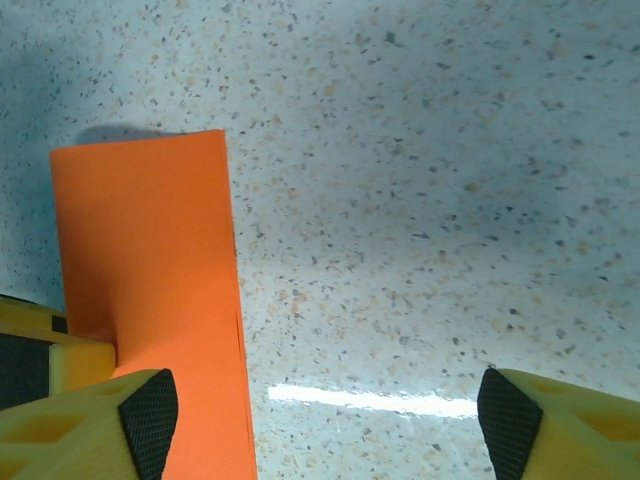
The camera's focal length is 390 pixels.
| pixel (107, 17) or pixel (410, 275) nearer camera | pixel (410, 275) |
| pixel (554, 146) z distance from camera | 4.6 inches |
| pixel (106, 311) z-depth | 7.5 inches |
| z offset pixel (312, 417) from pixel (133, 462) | 3.3 inches |
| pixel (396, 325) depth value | 5.6 inches |
